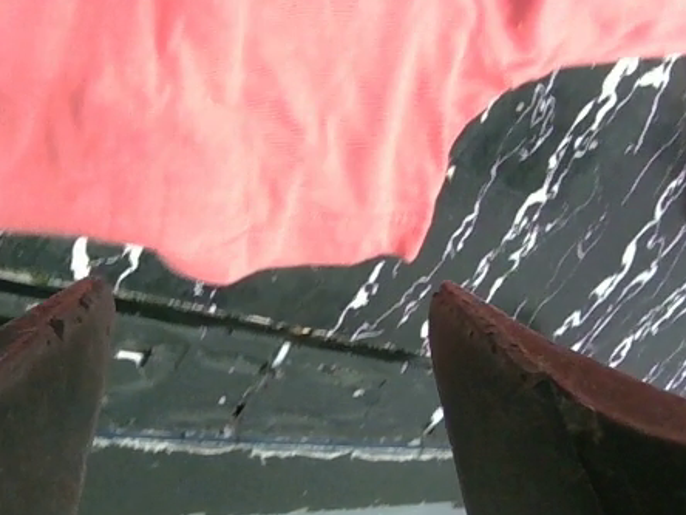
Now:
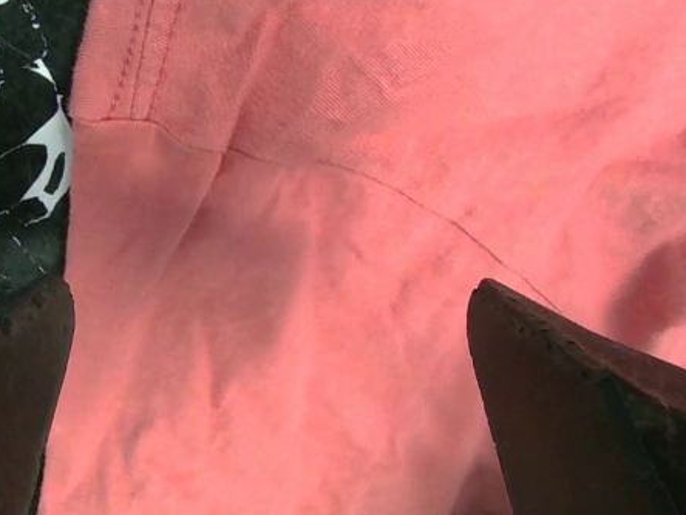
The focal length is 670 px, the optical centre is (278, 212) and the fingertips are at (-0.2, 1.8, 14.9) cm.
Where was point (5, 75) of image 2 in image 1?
out of view
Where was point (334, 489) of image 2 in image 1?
[273, 177]
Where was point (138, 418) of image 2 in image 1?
[84, 67]
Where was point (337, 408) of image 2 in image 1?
[273, 75]
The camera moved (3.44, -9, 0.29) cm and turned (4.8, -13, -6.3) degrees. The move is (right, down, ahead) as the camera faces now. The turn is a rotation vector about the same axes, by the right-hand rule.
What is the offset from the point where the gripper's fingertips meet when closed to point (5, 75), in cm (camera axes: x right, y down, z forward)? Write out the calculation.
Same point in image 1: out of view, so can't triangulate
Estimated depth ≈ 14.3 cm
Right of the camera = (x − centre x) × depth ÷ focal length = (5 − 278) × 14.3 ÷ 670 = -5.8 cm
Down from the camera = (y − centre y) × depth ÷ focal length = (75 − 212) × 14.3 ÷ 670 = -2.9 cm
From the fingertips = (right, down, depth) − fingertips = (-5.8, -2.9, 14.3) − (-0.2, 1.8, 14.9) = (-5.6, -4.7, -0.6) cm
Between the fingers? no
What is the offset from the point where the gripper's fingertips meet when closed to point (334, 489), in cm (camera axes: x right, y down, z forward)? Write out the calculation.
Same point in image 1: (273, 177)
Lens distortion: small
With the camera's turn undone = (273, 177) rotated by (-4.8, 13, 6.3) degrees = (428, 241)
Disparity in y = 241 − 489 = -248 px
Pixels from centre = 241 − 212 = 29 px
Depth = (focal length × move down − pixels from centre × move ahead) ÷ disparity = (670 × (-9) − 29 × 0.29) ÷ (-248) = (-6030 − 8.41) ÷ (-248) = -6038.41 ÷ (-248) = 24.3 cm
Right of the camera = (x − centre x) × depth ÷ focal length = (334 − 278) × 24.3 ÷ 670 = 2.0 cm
Down from the camera = (y − centre y) × depth ÷ focal length = (489 − 212) × 24.3 ÷ 670 = 10.0 cm
From the fingertips = (right, down, depth) − fingertips = (2.0, 10.0, 24.3) − (-0.2, 1.8, 14.9) = (2.2, 8.2, 9.4) cm
Between the fingers? no
